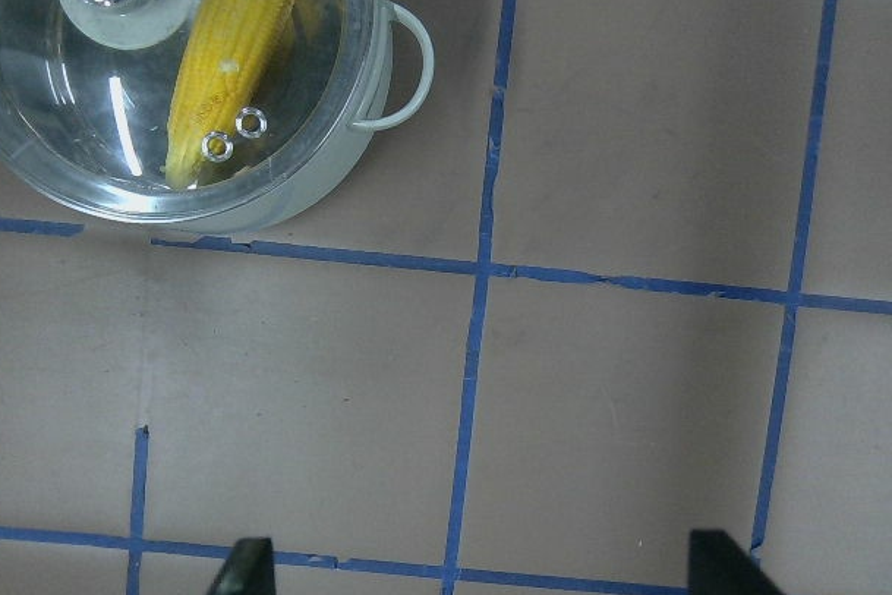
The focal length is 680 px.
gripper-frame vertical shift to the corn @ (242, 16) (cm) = up by 19.8
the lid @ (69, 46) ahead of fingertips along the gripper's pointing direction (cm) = 27.7
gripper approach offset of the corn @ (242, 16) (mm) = 265
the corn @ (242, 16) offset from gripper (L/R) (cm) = left by 12.1
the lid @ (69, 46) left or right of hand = left
